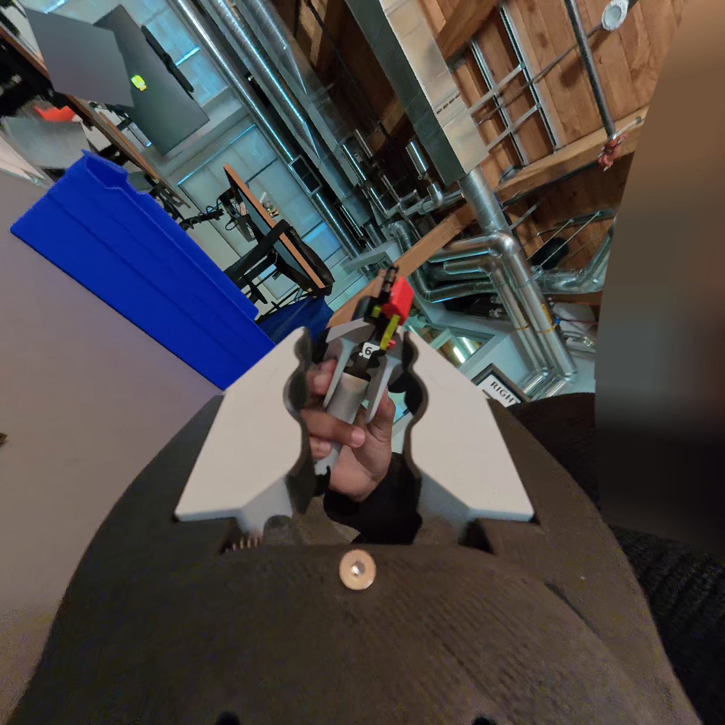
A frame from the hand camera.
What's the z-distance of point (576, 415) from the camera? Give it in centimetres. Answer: 31.0 centimetres
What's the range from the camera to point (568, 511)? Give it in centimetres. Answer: 6.3 centimetres
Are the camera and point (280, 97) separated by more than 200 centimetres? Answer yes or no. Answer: Yes
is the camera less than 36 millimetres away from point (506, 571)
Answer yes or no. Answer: No
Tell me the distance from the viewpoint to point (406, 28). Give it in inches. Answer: 83.7 inches
